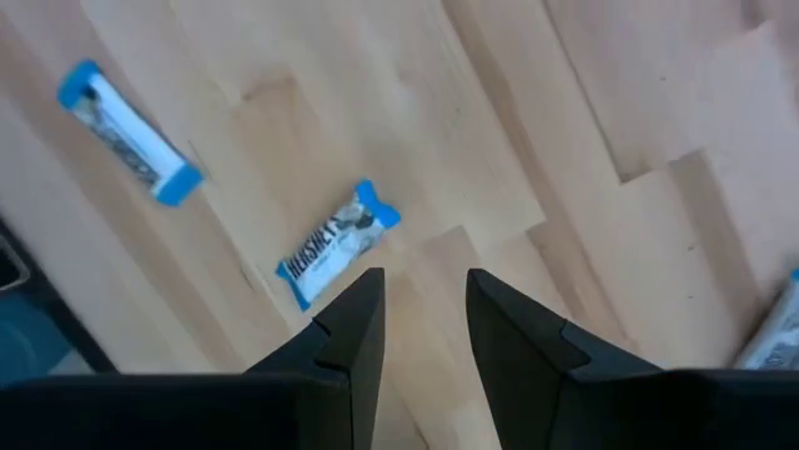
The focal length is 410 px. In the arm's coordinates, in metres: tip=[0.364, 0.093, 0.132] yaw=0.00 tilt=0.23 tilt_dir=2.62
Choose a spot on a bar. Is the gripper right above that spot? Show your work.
Bar: at (336, 256)
Spot straight below the gripper: (462, 199)
Offset right in the picture: about -0.071 m
Offset up in the picture: about -0.034 m
Picture right, in the arm's axes = (cos(yaw), sin(yaw)) = (cos(0.00), sin(0.00)) = (1.000, 0.000)
Picture up, in the arm's axes = (-sin(yaw), cos(yaw)) = (0.000, 1.000)
Move = offset right * picture right + offset up * picture up = -0.071 * (1.000, 0.000) + (-0.034) * (0.000, 1.000) = (-0.071, -0.034) m
Goal = tip + move = (0.364, 0.093) + (-0.071, -0.034) = (0.293, 0.059) m
Length of the move = sqrt((-0.071)^2 + (-0.034)^2) = 0.079 m
Lined up (within 0.02 m)? 0.079 >= 0.02, so no
